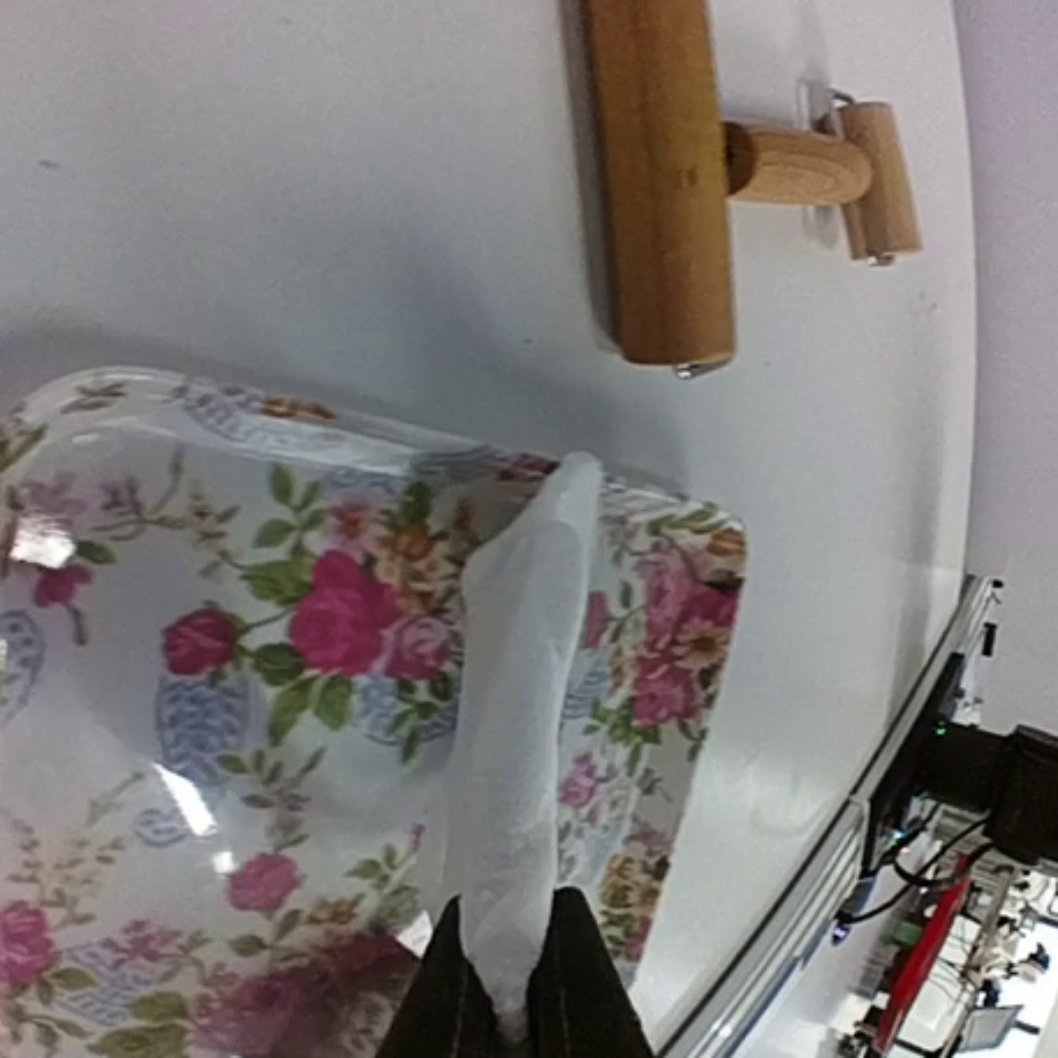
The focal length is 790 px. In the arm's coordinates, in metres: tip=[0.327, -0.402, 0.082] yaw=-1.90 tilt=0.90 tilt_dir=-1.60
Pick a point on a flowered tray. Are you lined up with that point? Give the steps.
Flowered tray: at (200, 693)
Going straight down, the gripper lands at: (247, 755)
Error right in the picture ~ -0.007 m
Error up in the picture ~ 0.015 m
Picture right, in the arm's axes = (cos(yaw), sin(yaw)) = (cos(-1.90), sin(-1.90)) = (-0.323, -0.946)
Picture up, in the arm's axes = (-sin(yaw), cos(yaw)) = (0.946, -0.323)
Move = error right * picture right + error up * picture up = -0.007 * (-0.323, -0.946) + 0.015 * (0.946, -0.323) = (0.016, 0.002) m
Target = tip + move = (0.327, -0.402) + (0.016, 0.002) = (0.343, -0.400) m
Distance to move = sqrt(0.016**2 + 0.002**2) = 0.016 m
Lined up (within 0.02 m)? 0.016 < 0.02, so yes
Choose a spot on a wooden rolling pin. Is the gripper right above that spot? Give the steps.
Wooden rolling pin: at (672, 160)
Going straight down, the gripper lands at: (247, 755)
Error right in the picture ~ 0.099 m
Error up in the picture ~ 0.116 m
Picture right, in the arm's axes = (cos(yaw), sin(yaw)) = (cos(-1.90), sin(-1.90)) = (-0.323, -0.946)
Picture up, in the arm's axes = (-sin(yaw), cos(yaw)) = (0.946, -0.323)
Move = error right * picture right + error up * picture up = 0.099 * (-0.323, -0.946) + 0.116 * (0.946, -0.323) = (0.078, -0.131) m
Target = tip + move = (0.327, -0.402) + (0.078, -0.131) = (0.405, -0.533) m
Distance to move = sqrt(0.078**2 + (-0.131)**2) = 0.152 m
Lined up (within 0.02 m)? 0.152 >= 0.02, so no
